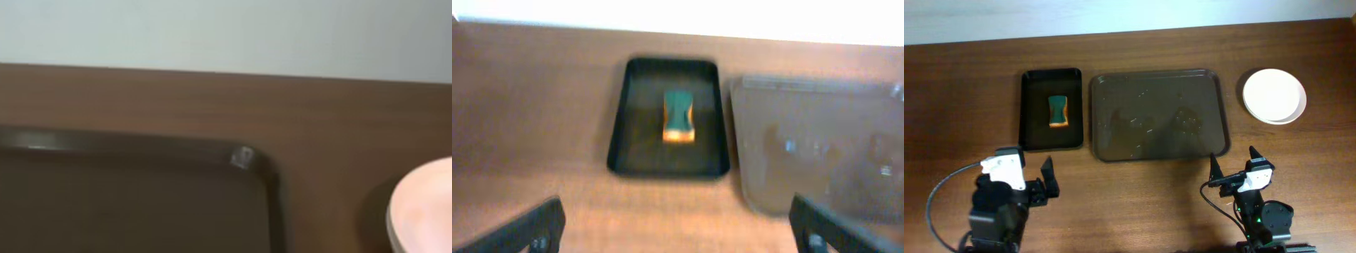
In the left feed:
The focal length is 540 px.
Estimate how far from the lens the point at (109, 44) is.
[A] 6 inches [B] 12 inches [C] 49 inches [D] 24 inches
D
Judge whether the point at (154, 212) lies more than 22 inches away from the camera.
[A] Yes [B] No
B
please estimate depth for the point at (448, 151)
[A] 13 inches [B] 9 inches [C] 29 inches [D] 20 inches
D
